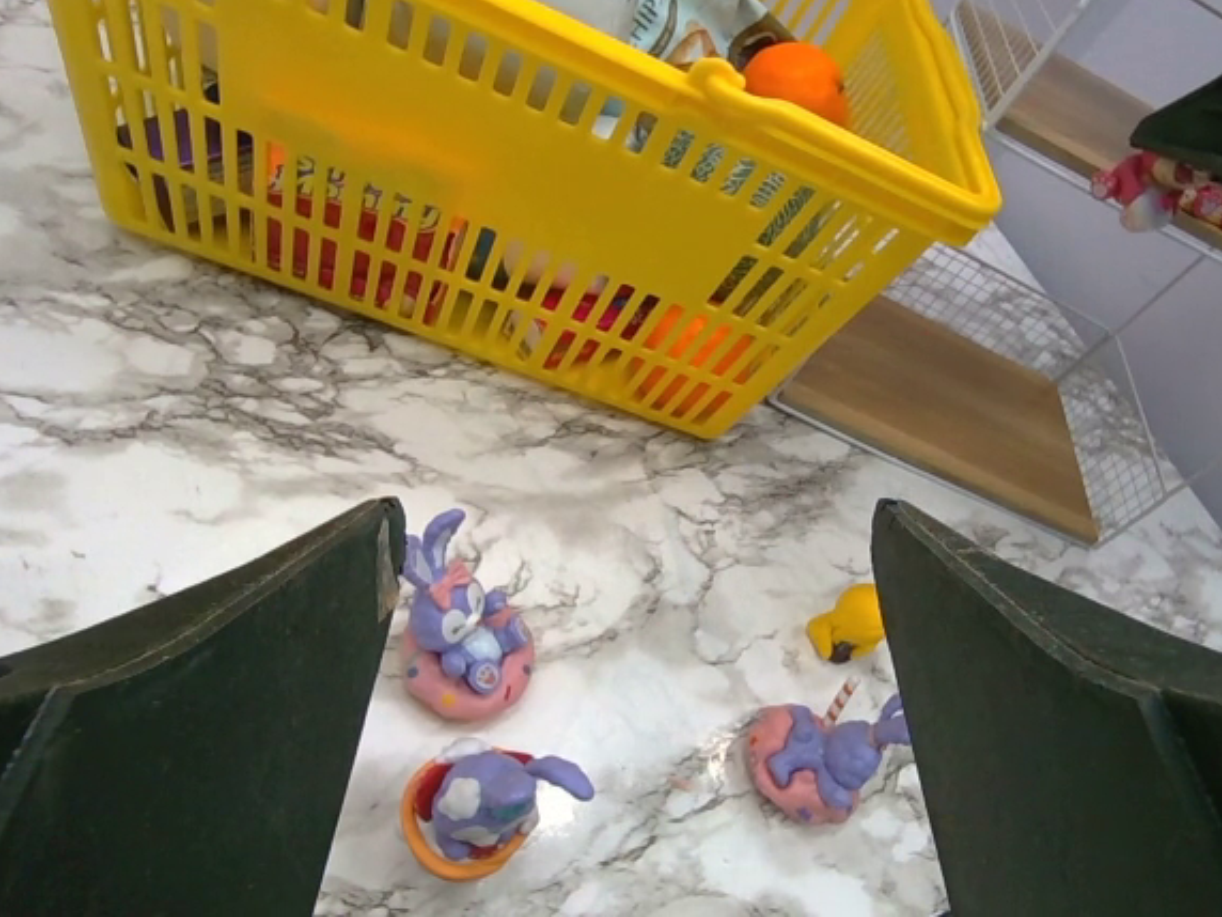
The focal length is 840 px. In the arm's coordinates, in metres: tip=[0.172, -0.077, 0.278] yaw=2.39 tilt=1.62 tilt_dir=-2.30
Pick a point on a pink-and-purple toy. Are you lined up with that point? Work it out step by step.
Pink-and-purple toy: pixel (466, 655)
Going straight down, the gripper lands at: (381, 883)
Gap right in the picture: about 0.013 m
Gap up in the picture: about 0.087 m
Picture right, in the arm's axes = (cos(yaw), sin(yaw)) = (cos(2.39), sin(2.39)) = (-0.731, 0.683)
Picture up, in the arm's axes = (-sin(yaw), cos(yaw)) = (-0.683, -0.731)
Move = gap right * picture right + gap up * picture up = 0.013 * (-0.731, 0.683) + 0.087 * (-0.683, -0.731) = (-0.069, -0.055) m
Target = tip + move = (0.172, -0.077) + (-0.069, -0.055) = (0.103, -0.132) m
Length of the move = sqrt((-0.069)^2 + (-0.055)^2) = 0.088 m
Lined up (within 0.02 m)? 0.088 >= 0.02, so no
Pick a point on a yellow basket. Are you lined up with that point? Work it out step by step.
Yellow basket: pixel (652, 263)
Going straight down, the gripper lands at: (381, 883)
Gap right in the picture: about 0.055 m
Gap up in the picture: about 0.263 m
Picture right, in the arm's axes = (cos(yaw), sin(yaw)) = (cos(2.39), sin(2.39)) = (-0.731, 0.683)
Picture up, in the arm's axes = (-sin(yaw), cos(yaw)) = (-0.683, -0.731)
Move = gap right * picture right + gap up * picture up = 0.055 * (-0.731, 0.683) + 0.263 * (-0.683, -0.731) = (-0.220, -0.155) m
Target = tip + move = (0.172, -0.077) + (-0.220, -0.155) = (-0.048, -0.232) m
Length of the move = sqrt((-0.220)^2 + (-0.155)^2) = 0.269 m
Lined up (within 0.02 m)? 0.269 >= 0.02, so no
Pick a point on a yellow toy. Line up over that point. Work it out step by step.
Yellow toy: pixel (842, 633)
Going straight down, the gripper lands at: (381, 883)
Gap right in the picture: about 0.220 m
Gap up in the picture: about 0.144 m
Picture right, in the arm's axes = (cos(yaw), sin(yaw)) = (cos(2.39), sin(2.39)) = (-0.731, 0.683)
Picture up, in the arm's axes = (-sin(yaw), cos(yaw)) = (-0.683, -0.731)
Move = gap right * picture right + gap up * picture up = 0.220 * (-0.731, 0.683) + 0.144 * (-0.683, -0.731) = (-0.259, 0.045) m
Target = tip + move = (0.172, -0.077) + (-0.259, 0.045) = (-0.087, -0.032) m
Length of the move = sqrt((-0.259)^2 + 0.045^2) = 0.263 m
Lined up to begin with (within 0.02 m)? 0.263 >= 0.02, so no
